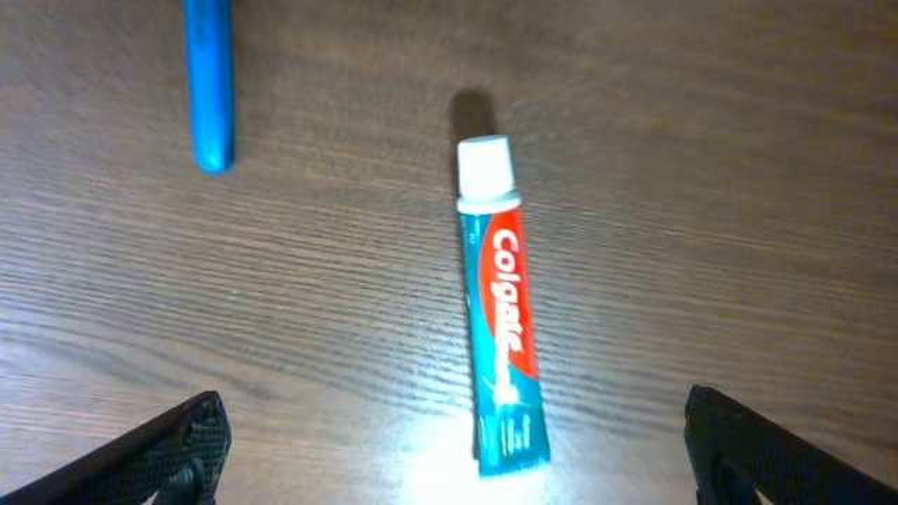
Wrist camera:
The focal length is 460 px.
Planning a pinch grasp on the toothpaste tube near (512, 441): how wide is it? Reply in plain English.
I'd say 2.1 cm.
